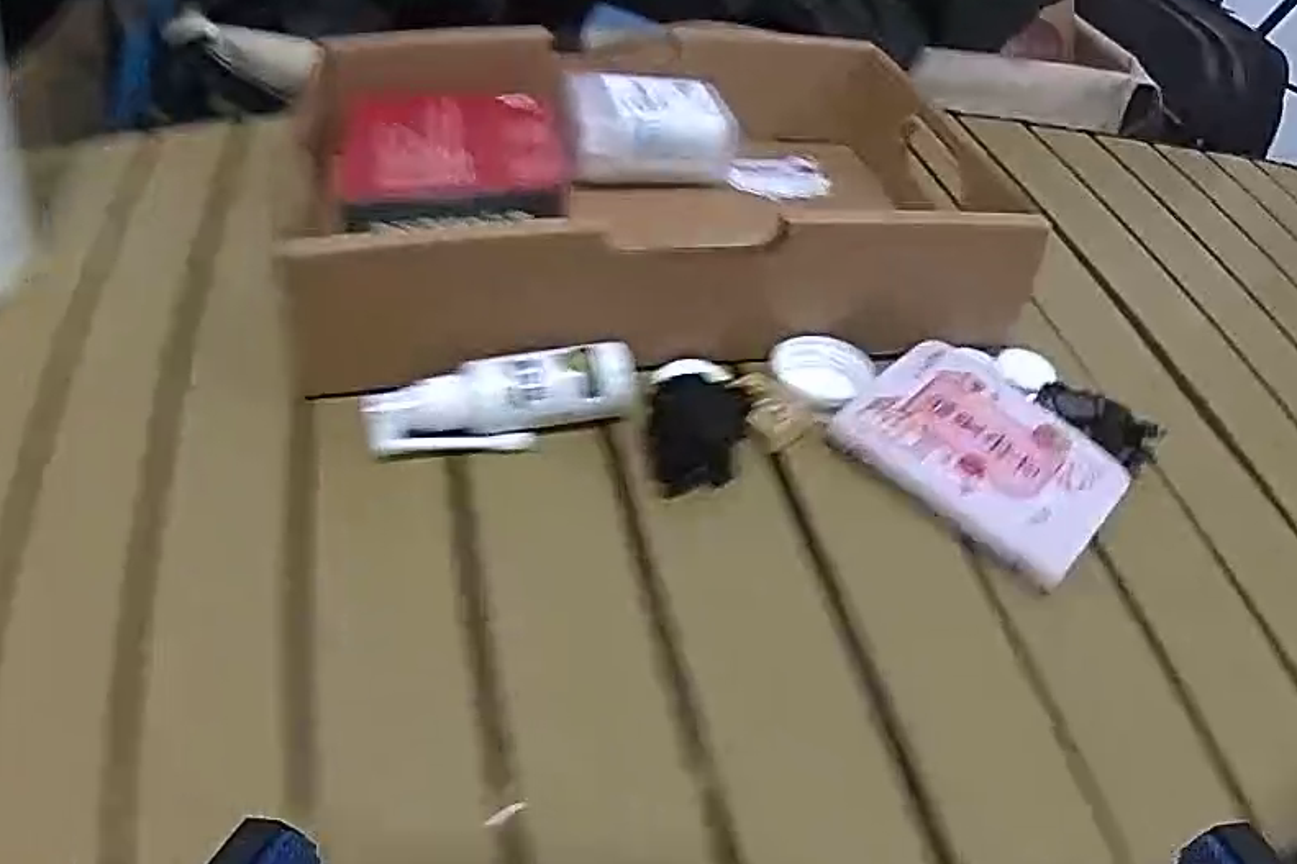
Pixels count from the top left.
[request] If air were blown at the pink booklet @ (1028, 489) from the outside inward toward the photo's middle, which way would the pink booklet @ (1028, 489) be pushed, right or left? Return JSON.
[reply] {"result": "left"}
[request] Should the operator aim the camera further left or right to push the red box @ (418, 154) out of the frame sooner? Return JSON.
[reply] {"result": "right"}
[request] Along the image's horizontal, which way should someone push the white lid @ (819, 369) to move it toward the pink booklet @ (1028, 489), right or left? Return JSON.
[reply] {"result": "right"}
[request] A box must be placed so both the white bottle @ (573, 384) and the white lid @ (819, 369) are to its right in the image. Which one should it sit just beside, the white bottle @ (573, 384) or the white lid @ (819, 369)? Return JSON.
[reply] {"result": "the white bottle"}
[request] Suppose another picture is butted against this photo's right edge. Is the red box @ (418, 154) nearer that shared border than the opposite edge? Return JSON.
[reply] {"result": "no"}
